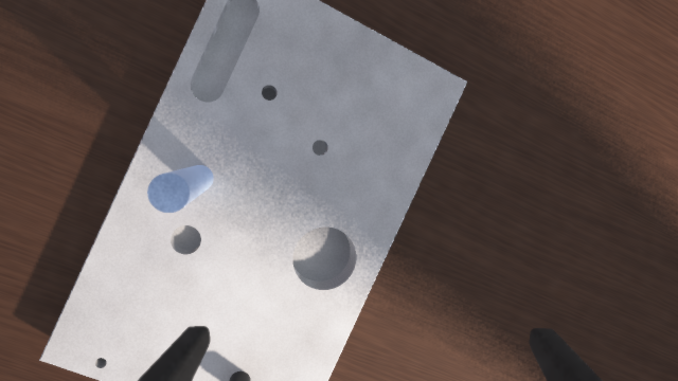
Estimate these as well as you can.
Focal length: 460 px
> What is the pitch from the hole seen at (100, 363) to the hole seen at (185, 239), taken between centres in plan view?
6.1 centimeters
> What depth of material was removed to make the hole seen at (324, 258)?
1.4 centimeters
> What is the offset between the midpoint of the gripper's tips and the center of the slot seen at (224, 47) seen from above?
9.7 centimeters
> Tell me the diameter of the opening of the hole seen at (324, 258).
2.8 centimeters
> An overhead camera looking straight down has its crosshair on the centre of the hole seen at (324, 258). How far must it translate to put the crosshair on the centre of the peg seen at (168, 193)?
6.4 centimeters
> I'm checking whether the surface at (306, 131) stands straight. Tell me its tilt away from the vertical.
90°
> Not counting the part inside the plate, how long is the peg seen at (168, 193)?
6.8 centimeters
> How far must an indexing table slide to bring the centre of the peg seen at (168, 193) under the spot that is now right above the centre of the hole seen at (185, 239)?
2.7 centimeters
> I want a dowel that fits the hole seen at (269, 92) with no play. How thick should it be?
0.6 centimeters
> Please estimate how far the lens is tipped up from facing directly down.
11°
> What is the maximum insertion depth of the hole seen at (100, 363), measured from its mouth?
0.6 centimeters
